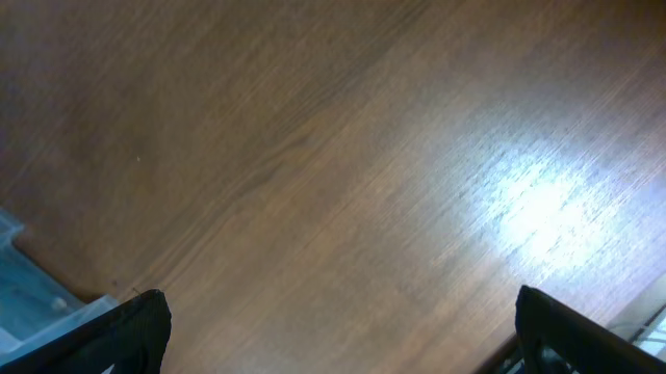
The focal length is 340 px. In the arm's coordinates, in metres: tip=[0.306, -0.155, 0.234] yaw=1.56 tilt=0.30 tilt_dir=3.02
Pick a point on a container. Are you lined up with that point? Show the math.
Container: at (30, 305)
Spot straight below the gripper: (322, 189)
Gap right in the image ~ -0.269 m
Gap up in the image ~ -0.105 m
Image right, in the arm's axes = (cos(yaw), sin(yaw)) = (cos(1.56), sin(1.56)) = (0.011, 1.000)
Image up, in the arm's axes = (-sin(yaw), cos(yaw)) = (-1.000, 0.011)
Move = gap right * image right + gap up * image up = -0.269 * (0.011, 1.000) + (-0.105) * (-1.000, 0.011) = (0.102, -0.270) m
New position = tip + move = (0.306, -0.155) + (0.102, -0.270) = (0.408, -0.425) m
Distance to move = sqrt(0.102**2 + (-0.270)**2) = 0.289 m
Lined up (within 0.02 m)? 0.289 >= 0.02, so no
